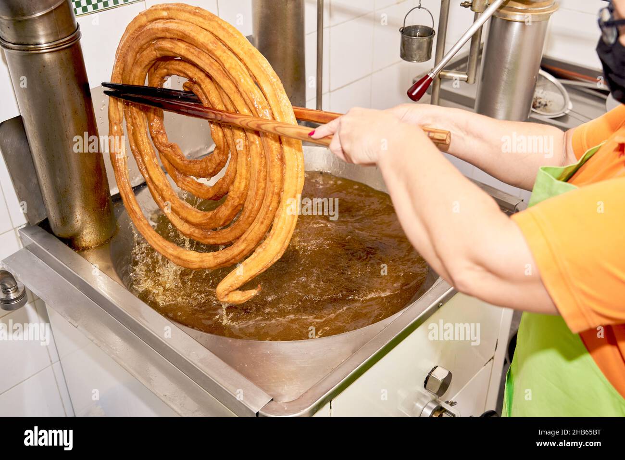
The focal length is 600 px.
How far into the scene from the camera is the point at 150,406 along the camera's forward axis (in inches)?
53.6

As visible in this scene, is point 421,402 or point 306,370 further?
point 421,402

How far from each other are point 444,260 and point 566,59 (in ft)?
6.75

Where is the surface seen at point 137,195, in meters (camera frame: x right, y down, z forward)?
(-0.50, -0.10, 1.70)

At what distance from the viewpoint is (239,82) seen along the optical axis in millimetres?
1158

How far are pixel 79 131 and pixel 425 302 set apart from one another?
2.92 ft

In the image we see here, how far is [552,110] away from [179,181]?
158 centimetres

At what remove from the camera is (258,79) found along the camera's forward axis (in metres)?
1.16

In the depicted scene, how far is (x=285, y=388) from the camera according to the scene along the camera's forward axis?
45.6 inches

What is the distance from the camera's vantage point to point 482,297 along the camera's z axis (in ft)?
2.76

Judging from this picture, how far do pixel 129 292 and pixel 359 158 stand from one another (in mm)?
649

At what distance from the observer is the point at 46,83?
1.31 m

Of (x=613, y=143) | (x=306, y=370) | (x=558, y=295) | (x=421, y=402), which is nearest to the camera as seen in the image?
(x=558, y=295)

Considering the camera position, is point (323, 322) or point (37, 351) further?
point (37, 351)

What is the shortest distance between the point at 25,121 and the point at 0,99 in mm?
109

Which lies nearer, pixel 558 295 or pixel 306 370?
pixel 558 295

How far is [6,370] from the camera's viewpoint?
170 cm

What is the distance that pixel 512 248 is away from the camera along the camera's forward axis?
787 millimetres

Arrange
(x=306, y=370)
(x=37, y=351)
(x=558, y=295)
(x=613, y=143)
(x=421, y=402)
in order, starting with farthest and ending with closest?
(x=37, y=351)
(x=421, y=402)
(x=306, y=370)
(x=613, y=143)
(x=558, y=295)

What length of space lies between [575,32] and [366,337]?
6.06ft

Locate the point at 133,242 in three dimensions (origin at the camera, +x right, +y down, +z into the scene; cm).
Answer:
(-48, 3, 160)

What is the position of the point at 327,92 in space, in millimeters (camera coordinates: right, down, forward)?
(59, -538, 2346)

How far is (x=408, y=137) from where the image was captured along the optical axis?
36.2 inches
